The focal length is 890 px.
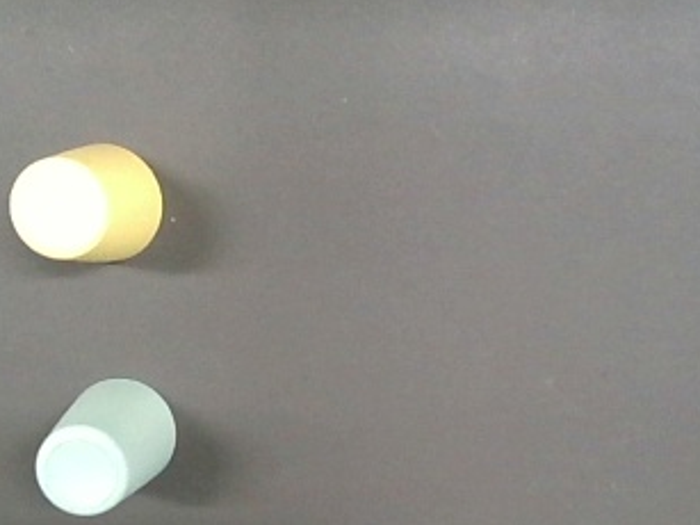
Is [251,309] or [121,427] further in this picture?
[251,309]

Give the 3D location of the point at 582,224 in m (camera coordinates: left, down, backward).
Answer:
(-0.149, -0.023, -0.571)

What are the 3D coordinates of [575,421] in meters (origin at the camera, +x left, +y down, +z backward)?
(-0.152, 0.107, -0.585)

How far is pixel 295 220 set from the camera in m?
0.577

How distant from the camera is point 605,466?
58.8cm

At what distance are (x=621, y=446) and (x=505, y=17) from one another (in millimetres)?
289

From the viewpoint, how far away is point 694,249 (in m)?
0.571

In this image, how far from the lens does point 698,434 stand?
58.4 cm

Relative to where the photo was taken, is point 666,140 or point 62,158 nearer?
point 62,158

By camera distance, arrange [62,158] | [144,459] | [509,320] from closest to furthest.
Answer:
1. [62,158]
2. [144,459]
3. [509,320]

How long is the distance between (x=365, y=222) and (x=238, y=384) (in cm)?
13.8

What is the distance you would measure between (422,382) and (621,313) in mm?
137

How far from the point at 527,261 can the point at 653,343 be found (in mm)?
100

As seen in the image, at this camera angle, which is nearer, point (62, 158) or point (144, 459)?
point (62, 158)

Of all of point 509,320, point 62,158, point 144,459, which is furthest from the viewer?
point 509,320

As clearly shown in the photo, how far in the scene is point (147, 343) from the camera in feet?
1.933

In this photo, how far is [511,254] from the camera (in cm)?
57.5

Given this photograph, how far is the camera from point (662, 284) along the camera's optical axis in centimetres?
57.4

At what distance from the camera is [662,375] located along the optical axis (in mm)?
580

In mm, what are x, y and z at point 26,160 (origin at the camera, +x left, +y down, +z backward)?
(209, -64, -579)

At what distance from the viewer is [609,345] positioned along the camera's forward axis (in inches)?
22.79

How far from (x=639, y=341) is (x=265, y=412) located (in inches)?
9.96

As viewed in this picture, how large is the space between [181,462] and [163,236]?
0.155 meters
